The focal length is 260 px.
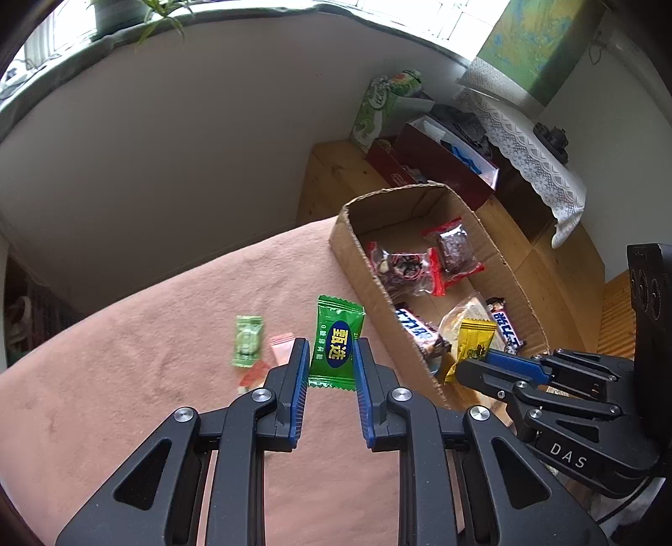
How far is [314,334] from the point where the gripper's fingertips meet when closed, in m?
0.11

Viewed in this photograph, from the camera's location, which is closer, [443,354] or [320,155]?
[443,354]

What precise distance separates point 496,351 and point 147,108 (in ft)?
2.14

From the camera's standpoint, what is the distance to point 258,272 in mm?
247

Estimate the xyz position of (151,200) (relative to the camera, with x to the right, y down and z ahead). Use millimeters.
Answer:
(-479, -210, 547)

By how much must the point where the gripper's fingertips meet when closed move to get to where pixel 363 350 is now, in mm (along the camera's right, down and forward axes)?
(14, -4, -22)

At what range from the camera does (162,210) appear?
23.65 inches

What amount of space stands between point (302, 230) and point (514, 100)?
157.5cm

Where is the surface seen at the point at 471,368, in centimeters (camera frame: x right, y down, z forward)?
(8.7, 5.6, 13.7)

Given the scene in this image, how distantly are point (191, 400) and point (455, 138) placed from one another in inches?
35.69

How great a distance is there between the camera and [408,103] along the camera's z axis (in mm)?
609

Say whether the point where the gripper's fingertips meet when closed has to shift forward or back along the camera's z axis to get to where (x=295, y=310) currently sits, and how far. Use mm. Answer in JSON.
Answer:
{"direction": "forward", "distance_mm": 110}

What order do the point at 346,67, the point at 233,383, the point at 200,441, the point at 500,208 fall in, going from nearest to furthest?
1. the point at 200,441
2. the point at 233,383
3. the point at 346,67
4. the point at 500,208

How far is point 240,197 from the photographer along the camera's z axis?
770mm

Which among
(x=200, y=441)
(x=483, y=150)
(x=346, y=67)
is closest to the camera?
(x=200, y=441)

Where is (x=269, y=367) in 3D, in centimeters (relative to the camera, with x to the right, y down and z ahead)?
(-5.3, 7.5, 20.8)

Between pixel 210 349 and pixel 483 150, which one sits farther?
pixel 483 150

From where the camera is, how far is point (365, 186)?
70.7 cm

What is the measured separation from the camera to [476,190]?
1.974 ft

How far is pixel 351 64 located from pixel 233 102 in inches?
12.90

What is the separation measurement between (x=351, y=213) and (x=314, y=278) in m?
0.07

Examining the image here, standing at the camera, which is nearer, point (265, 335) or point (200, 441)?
point (200, 441)

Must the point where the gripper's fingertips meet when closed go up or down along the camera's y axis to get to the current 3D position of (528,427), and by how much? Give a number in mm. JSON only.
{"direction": "down", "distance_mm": 31}

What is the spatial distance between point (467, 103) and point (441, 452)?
1.22 m

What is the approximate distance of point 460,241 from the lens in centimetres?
27.2

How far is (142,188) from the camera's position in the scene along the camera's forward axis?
0.49 meters

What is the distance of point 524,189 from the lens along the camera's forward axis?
1.00 m
